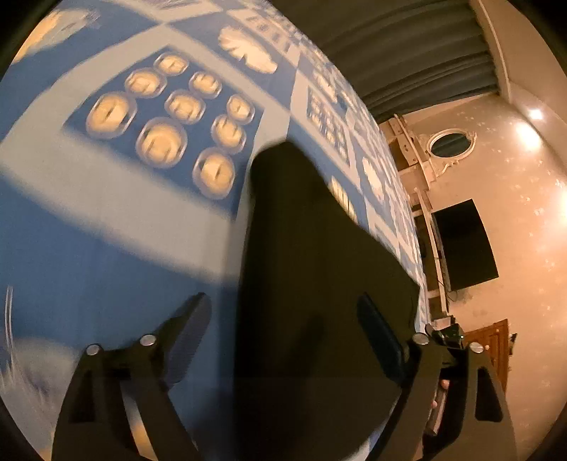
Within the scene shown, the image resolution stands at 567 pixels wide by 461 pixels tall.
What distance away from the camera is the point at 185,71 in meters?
0.153

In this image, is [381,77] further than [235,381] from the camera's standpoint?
Yes

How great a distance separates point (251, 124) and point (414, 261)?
31.23 inches

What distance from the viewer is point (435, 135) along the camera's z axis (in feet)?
7.466

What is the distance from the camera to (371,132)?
0.909m

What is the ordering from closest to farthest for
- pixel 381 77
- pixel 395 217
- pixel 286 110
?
1. pixel 286 110
2. pixel 395 217
3. pixel 381 77

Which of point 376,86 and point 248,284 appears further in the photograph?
point 376,86

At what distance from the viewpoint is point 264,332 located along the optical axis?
0.125 meters

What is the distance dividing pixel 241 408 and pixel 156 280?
0.095m

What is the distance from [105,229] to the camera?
0.085m

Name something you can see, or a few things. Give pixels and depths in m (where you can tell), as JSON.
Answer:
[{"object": "blue-and-white patterned bedspread", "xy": [106, 220], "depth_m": 0.086}, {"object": "dark screen", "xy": [464, 245], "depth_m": 1.473}, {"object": "oval mirror", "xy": [448, 144]}]

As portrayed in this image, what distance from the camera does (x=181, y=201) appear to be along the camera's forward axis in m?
0.126

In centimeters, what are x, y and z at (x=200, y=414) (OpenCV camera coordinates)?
(-4.9, 10.3, 8.6)

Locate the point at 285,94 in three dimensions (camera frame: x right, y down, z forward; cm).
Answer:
(0.2, -23.4, 30.2)

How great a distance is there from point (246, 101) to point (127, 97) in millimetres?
143

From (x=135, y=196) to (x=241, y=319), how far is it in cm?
10.0

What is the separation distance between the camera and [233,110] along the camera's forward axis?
0.191 m

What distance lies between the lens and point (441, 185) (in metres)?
2.045
